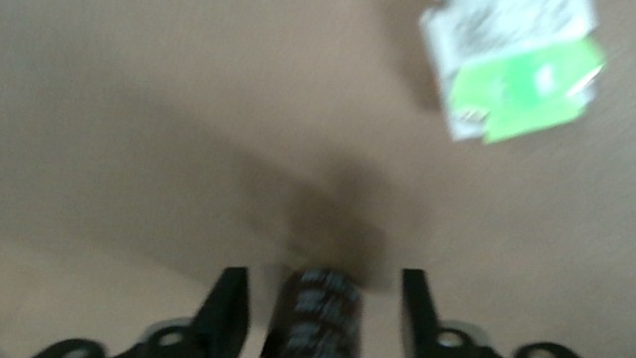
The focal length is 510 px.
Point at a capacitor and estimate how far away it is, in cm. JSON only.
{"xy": [312, 353], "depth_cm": 13.3}
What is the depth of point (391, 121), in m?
0.157
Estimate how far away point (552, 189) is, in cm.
16.1
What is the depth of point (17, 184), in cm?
16.5
